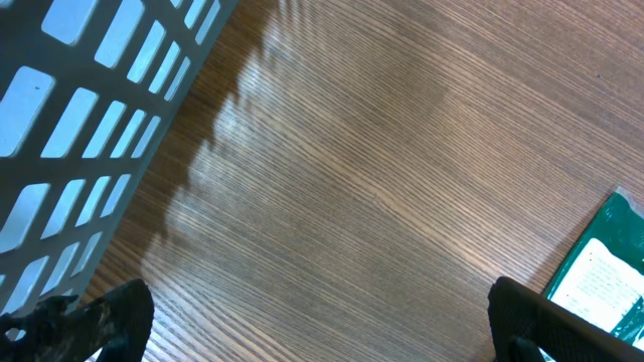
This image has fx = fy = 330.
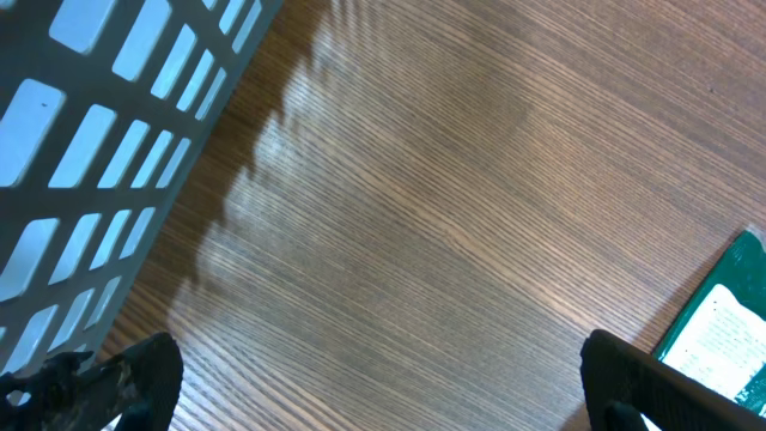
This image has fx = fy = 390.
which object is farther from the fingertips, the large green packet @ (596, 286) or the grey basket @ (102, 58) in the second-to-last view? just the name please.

the large green packet

